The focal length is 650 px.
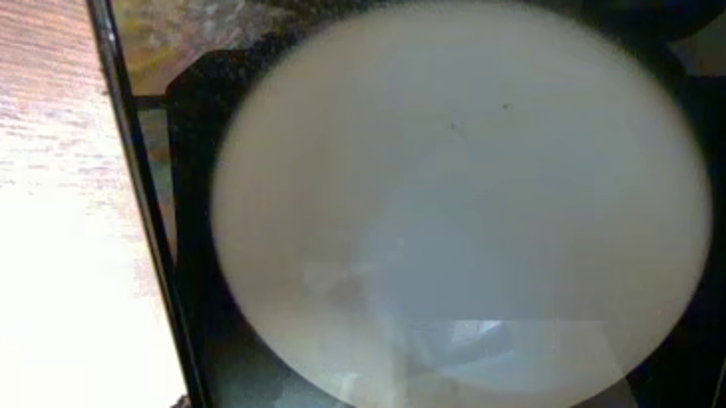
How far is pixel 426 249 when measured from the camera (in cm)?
8.3

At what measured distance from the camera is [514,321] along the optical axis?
0.09 m

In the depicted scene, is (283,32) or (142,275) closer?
(283,32)

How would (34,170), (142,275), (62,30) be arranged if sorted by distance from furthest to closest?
(142,275) → (34,170) → (62,30)

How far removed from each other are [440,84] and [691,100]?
30 millimetres

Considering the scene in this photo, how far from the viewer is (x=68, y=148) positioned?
23.5 cm

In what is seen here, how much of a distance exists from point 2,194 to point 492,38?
0.673ft

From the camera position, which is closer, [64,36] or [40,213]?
[64,36]

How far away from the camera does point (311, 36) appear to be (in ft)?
0.24

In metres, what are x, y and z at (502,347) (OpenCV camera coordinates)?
(0.019, 0.020, 0.087)

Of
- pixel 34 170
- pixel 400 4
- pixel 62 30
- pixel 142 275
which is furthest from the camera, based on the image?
pixel 142 275

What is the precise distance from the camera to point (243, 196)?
0.273 ft

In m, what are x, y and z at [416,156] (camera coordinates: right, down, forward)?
(0.007, -0.006, 0.079)

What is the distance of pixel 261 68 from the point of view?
77mm

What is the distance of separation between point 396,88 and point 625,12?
27mm

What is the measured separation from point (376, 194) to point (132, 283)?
24.0 centimetres

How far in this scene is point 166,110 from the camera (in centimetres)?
8.1

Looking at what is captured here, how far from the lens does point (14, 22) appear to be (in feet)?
0.65

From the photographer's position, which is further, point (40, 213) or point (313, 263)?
point (40, 213)

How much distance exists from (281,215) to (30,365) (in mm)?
247

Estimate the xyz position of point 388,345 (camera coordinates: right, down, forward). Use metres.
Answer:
(0.004, 0.019, 0.089)

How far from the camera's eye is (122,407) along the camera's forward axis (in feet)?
1.15
